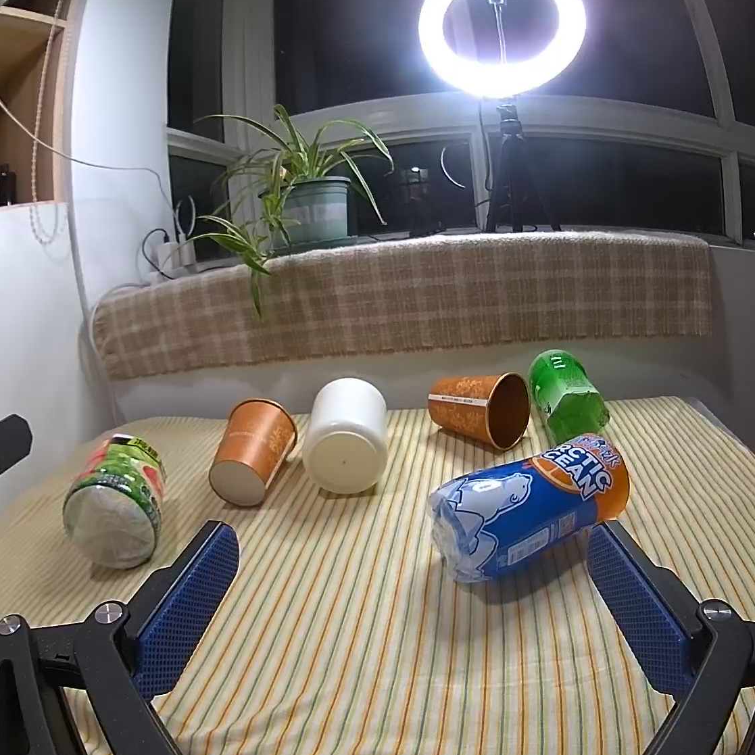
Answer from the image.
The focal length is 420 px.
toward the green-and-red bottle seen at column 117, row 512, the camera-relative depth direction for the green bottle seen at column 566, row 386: closer
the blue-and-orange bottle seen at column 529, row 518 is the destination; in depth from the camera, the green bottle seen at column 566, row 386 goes closer
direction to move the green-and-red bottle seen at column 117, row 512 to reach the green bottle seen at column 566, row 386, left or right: right
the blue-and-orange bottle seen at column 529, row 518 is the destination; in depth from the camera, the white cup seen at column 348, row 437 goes closer
